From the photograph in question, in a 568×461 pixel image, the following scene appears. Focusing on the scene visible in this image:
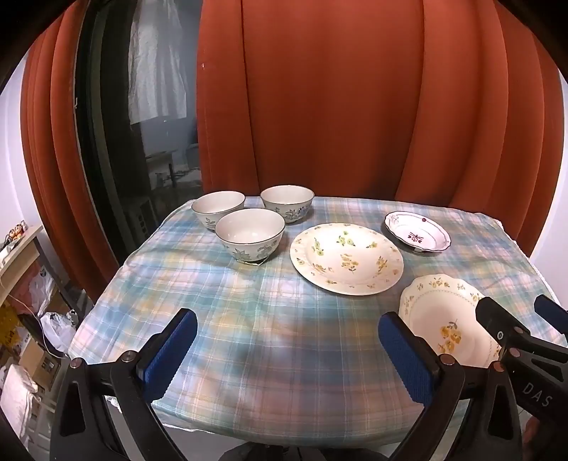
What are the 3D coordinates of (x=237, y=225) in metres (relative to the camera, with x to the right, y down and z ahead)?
(-0.095, -0.045, 0.416)

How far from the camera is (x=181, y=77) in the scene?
31.84 inches

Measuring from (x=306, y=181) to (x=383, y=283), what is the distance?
16.20 inches

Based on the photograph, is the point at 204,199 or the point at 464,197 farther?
the point at 464,197

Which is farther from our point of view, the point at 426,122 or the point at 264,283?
the point at 426,122

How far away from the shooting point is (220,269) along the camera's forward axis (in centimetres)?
38.3

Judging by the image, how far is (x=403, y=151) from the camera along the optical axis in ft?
1.764

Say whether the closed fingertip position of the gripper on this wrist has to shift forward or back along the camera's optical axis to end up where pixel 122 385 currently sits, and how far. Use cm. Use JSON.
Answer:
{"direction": "back", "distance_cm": 8.4}

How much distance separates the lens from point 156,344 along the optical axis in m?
0.071

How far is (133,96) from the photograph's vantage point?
793 mm

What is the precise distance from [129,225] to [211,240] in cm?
114.4

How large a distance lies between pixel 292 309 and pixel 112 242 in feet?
4.146

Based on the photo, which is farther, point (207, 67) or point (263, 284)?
point (207, 67)

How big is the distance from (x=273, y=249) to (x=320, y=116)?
15.04 inches

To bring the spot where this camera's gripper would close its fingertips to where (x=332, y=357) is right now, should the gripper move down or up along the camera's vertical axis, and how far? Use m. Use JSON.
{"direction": "down", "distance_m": 0.104}

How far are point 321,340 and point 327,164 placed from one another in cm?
48.6

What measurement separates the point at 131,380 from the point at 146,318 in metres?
0.297

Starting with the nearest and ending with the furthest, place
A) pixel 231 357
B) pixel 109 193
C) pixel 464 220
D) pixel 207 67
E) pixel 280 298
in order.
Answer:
pixel 231 357 → pixel 280 298 → pixel 207 67 → pixel 464 220 → pixel 109 193

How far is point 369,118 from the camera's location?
486mm

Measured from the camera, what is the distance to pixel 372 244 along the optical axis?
411 mm

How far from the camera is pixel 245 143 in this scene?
1.784ft

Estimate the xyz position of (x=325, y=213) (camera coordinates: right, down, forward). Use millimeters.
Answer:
(103, -93, 569)

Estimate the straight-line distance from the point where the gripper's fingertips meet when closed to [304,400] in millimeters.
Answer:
156

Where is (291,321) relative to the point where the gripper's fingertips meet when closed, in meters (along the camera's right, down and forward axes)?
(0.008, 0.069, 0.167)

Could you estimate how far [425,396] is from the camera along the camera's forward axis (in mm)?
53

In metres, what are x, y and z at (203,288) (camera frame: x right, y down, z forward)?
(-0.140, 0.068, 0.347)

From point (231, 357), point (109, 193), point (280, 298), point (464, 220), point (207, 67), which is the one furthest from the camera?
point (109, 193)
